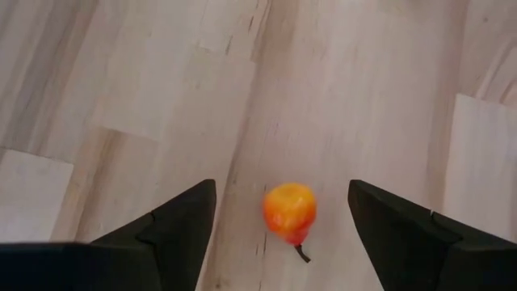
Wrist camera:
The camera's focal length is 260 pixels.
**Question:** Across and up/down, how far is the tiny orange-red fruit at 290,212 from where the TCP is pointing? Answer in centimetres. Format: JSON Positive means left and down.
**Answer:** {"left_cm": -0.5, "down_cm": 2.3}

